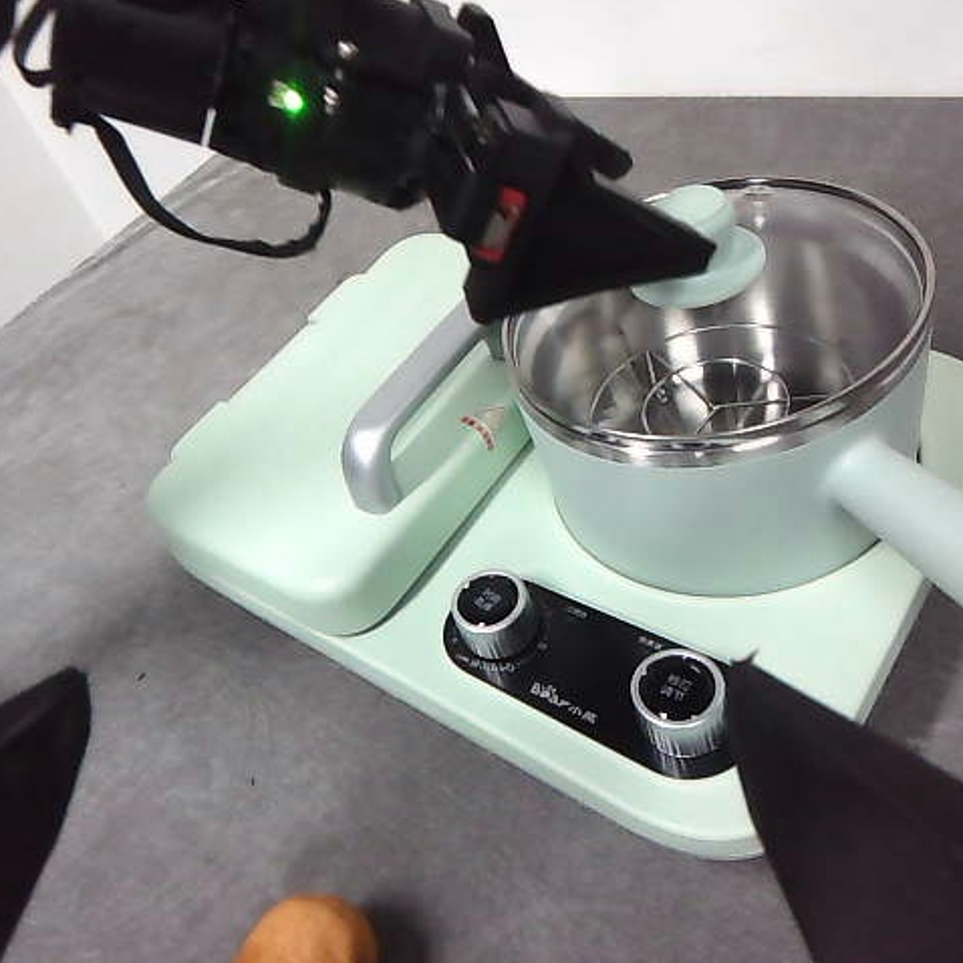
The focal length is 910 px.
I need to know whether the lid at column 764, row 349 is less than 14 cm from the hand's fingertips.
Nope.

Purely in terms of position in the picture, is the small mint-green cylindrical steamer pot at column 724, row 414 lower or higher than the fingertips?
Higher.

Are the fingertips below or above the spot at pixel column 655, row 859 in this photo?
Above.

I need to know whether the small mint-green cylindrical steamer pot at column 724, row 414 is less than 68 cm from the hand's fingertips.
Yep.

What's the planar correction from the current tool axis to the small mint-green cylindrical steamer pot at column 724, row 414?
Right: 13.4 cm, then down: 4.2 cm.

